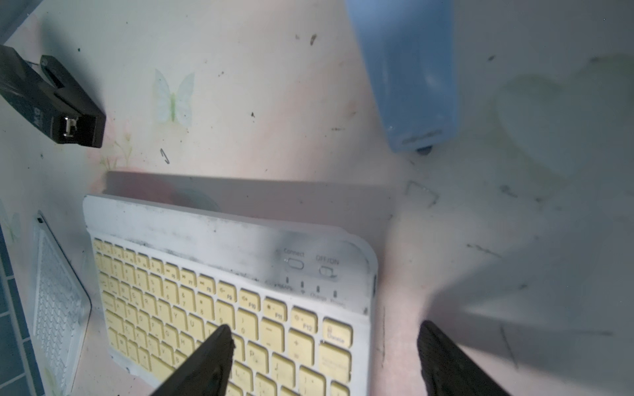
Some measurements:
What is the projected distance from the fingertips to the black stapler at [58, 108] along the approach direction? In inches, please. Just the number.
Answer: 4.8
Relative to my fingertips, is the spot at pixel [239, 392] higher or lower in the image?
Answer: lower
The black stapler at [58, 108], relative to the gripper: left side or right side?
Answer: left
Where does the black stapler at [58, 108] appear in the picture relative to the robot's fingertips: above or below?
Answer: above
